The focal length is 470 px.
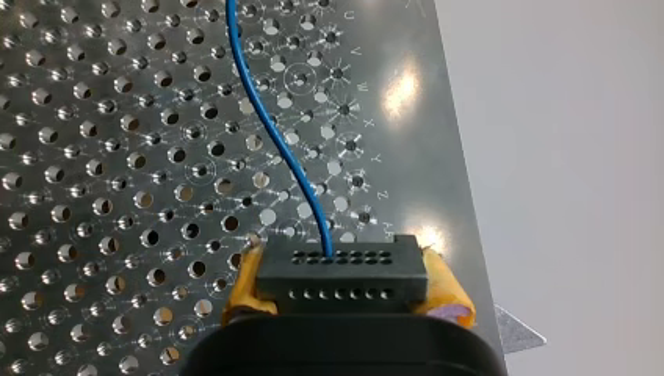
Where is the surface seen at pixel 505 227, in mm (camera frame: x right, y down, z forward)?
(98, 15, 272)

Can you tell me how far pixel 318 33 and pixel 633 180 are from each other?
205 millimetres

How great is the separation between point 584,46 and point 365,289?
25.3 cm

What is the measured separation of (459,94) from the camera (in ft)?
0.888

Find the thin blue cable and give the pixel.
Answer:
[270, 126]

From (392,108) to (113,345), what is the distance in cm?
18.9

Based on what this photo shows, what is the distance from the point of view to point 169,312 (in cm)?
23.9

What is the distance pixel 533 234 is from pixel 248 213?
163 mm

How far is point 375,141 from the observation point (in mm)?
257

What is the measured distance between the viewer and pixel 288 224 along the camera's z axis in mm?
249

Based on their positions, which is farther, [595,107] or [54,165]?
[595,107]

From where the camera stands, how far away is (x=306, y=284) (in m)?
0.107

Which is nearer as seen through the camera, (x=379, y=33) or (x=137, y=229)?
(x=137, y=229)

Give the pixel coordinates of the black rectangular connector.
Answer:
[342, 274]

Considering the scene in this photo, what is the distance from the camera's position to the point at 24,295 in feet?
0.762

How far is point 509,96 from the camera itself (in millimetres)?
275

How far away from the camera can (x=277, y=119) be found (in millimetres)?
251

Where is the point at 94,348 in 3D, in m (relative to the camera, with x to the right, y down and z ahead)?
(-0.118, 0.073, 0.234)
